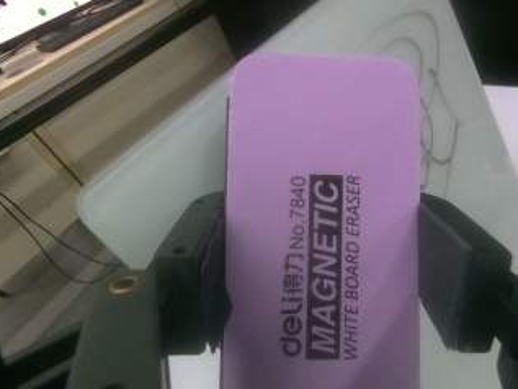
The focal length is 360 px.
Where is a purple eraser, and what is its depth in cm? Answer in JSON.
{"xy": [322, 190], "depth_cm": 8.9}
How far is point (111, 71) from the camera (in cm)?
102.1
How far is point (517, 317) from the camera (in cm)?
6.5
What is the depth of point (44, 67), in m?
1.200
